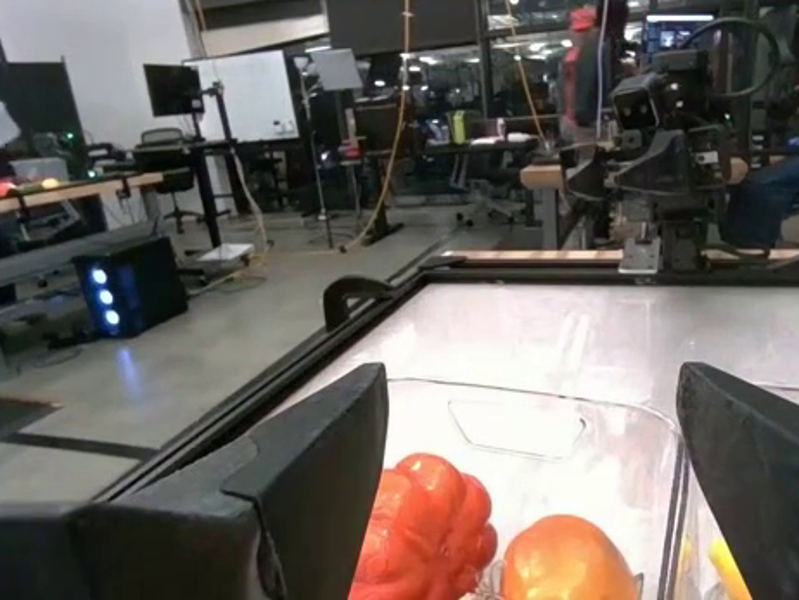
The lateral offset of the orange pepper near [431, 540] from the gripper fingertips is 1.3 inches to the left.
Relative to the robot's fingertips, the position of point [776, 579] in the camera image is lower.
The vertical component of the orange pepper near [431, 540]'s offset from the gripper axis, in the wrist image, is 5.1 inches down.
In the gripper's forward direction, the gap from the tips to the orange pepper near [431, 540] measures 3.8 inches.
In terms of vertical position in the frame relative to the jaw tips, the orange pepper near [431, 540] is further down.
